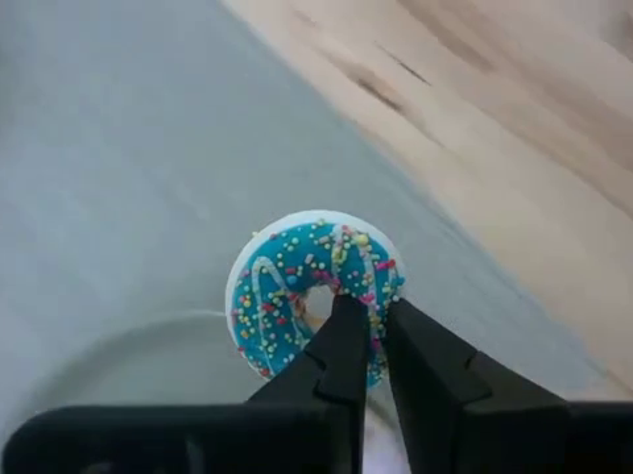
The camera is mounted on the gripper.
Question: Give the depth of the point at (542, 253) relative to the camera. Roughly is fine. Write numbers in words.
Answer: nineteen centimetres

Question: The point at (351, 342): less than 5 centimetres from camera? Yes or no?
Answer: no

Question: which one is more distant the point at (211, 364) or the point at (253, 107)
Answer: the point at (253, 107)

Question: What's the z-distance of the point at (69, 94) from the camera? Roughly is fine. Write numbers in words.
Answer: twenty-four centimetres

